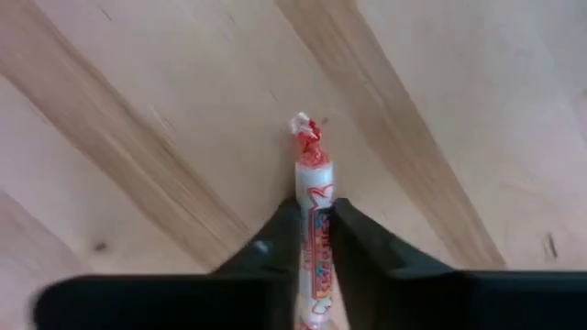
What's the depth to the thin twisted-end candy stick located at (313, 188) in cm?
approximately 9.2 centimeters
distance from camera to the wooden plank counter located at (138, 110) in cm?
approximately 8.5 centimeters
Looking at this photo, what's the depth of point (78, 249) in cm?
approximately 9.8 centimeters
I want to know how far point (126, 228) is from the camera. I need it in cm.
approximately 9.6 centimeters
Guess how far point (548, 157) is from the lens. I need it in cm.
approximately 9.8 centimeters
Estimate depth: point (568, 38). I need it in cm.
approximately 8.6 centimeters
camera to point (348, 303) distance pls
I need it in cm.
approximately 8.4 centimeters
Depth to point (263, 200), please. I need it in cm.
approximately 9.6 centimeters
